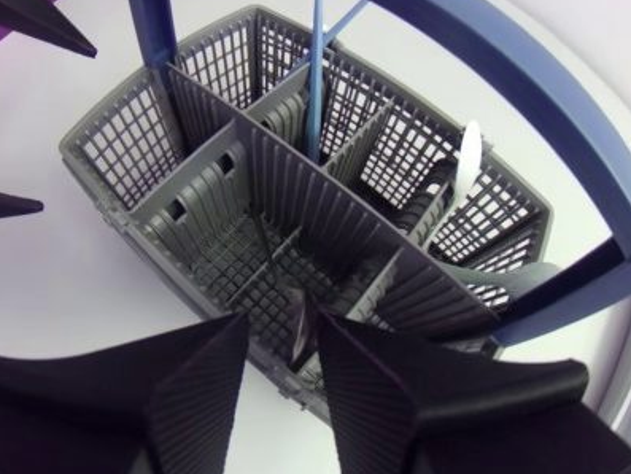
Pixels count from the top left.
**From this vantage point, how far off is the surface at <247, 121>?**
That's 18 cm.

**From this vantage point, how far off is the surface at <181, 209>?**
That's 19 cm.

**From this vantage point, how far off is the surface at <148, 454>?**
That's 4 cm.

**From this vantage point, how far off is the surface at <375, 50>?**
That's 36 cm.

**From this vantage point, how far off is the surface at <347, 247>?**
That's 20 cm.

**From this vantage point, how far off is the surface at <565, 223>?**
That's 31 cm.

